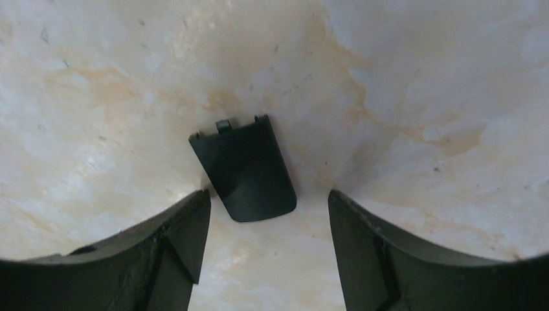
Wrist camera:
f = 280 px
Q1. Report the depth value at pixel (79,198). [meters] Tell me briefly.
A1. The picture puts pixel (79,198) at a depth of 0.157 meters.

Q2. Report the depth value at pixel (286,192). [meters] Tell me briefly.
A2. The picture puts pixel (286,192) at a depth of 0.145 meters.

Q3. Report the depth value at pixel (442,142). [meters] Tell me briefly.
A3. The picture puts pixel (442,142) at a depth of 0.131 meters.

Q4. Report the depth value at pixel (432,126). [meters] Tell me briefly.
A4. The picture puts pixel (432,126) at a depth of 0.126 meters.

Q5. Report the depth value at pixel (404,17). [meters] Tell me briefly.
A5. The picture puts pixel (404,17) at a depth of 0.103 meters.

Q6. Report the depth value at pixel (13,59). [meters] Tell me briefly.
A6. The picture puts pixel (13,59) at a depth of 0.116 meters.

